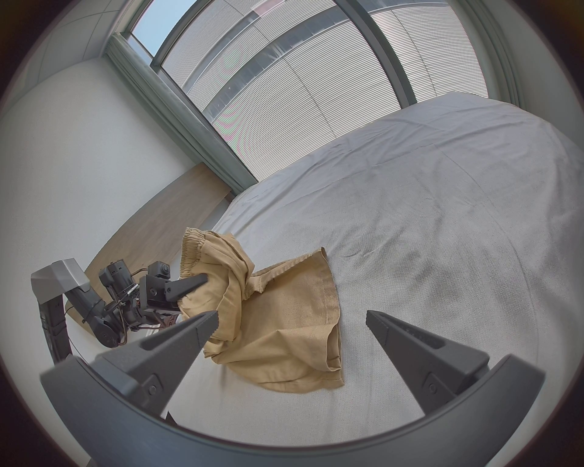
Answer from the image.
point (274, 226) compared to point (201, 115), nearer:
point (274, 226)
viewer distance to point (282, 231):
480 mm
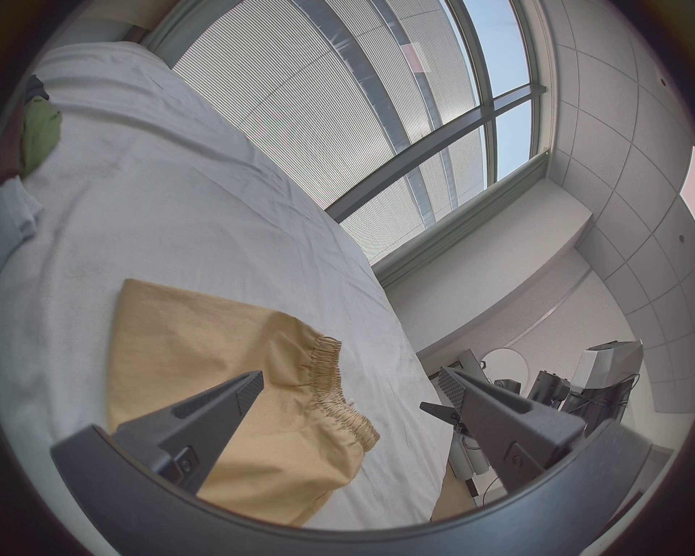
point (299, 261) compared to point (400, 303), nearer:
point (299, 261)
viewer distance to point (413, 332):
1852 mm
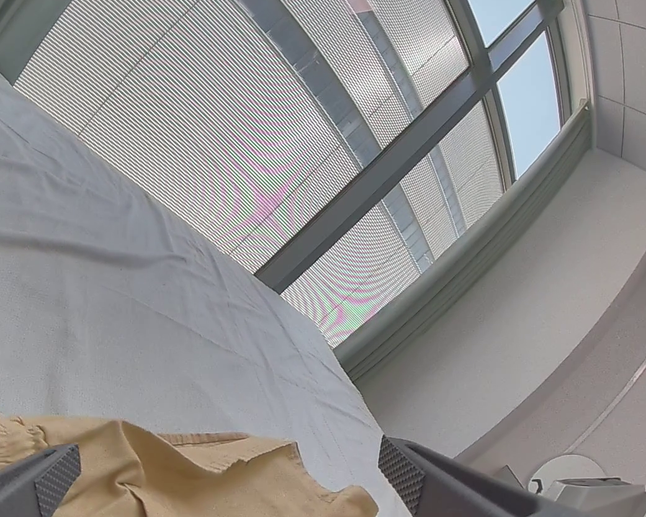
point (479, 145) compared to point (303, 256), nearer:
point (303, 256)
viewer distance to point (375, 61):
1348 mm
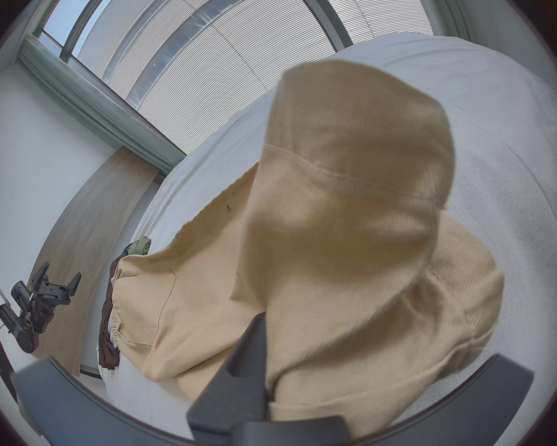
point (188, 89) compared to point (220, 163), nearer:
point (220, 163)
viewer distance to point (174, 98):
831 mm
